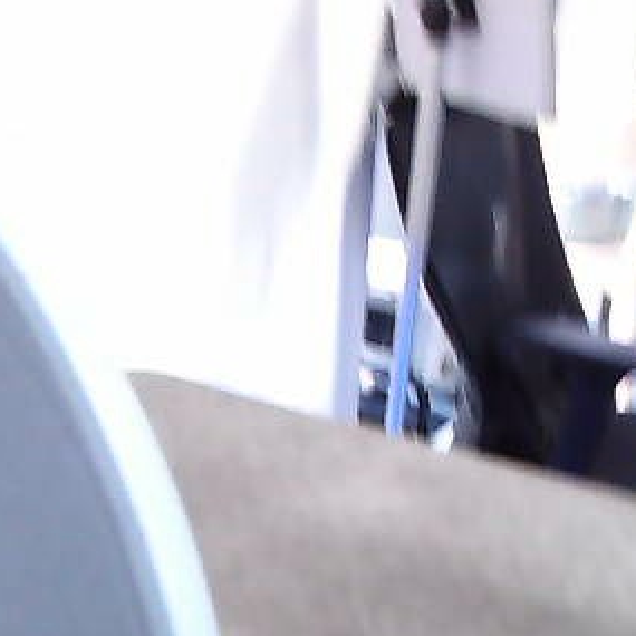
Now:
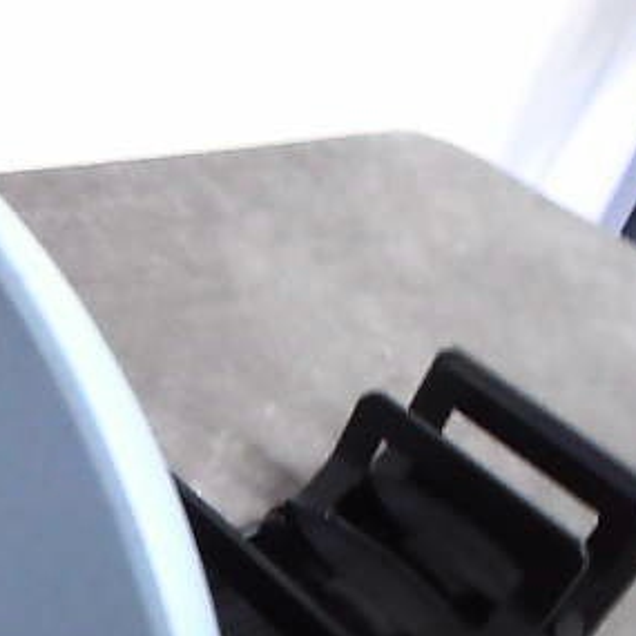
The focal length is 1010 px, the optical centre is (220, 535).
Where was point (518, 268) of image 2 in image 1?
[206, 473]
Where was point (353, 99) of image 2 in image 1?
hidden
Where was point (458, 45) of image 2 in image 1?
[124, 293]
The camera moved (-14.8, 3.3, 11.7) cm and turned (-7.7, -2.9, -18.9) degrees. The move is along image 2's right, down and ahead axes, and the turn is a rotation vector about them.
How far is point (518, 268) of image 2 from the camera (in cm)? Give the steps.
In image 1: (206, 473)
Lens distortion: small
Without the rotation = (206, 473) rotated by (7.7, 2.9, 18.9) degrees = (300, 344)
Shift in x = 300 - 518 = -218 px
Pixels from centre = 300 - 220 = 80 px
Depth = (focal length · move right - pixels from centre · move ahead) / shift = (1010 · (-14.8) - 80 · 11.7) / (-218) = (-14948 - 936) / (-218) = -15884 / (-218) = 72.9 cm
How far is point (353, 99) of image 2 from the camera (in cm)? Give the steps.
In image 1: hidden, so can't triangulate
Depth ≈ 83.5 cm
